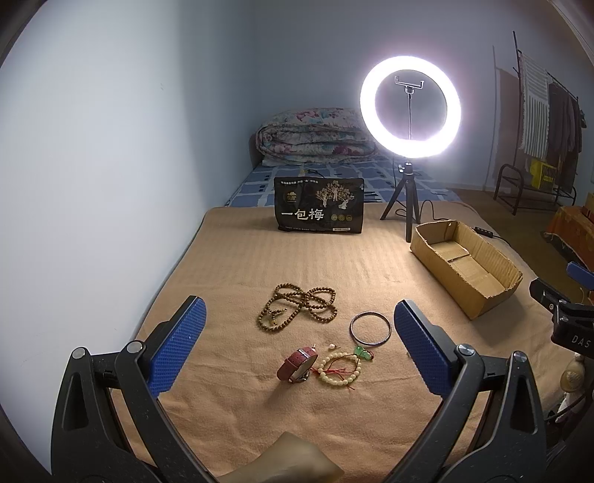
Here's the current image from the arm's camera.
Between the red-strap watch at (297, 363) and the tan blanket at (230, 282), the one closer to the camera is the red-strap watch.
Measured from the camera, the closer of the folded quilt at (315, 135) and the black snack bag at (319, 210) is the black snack bag.
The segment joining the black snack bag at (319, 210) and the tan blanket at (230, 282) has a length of 11.4 inches.
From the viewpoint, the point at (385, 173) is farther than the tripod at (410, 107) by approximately 26.2 inches.
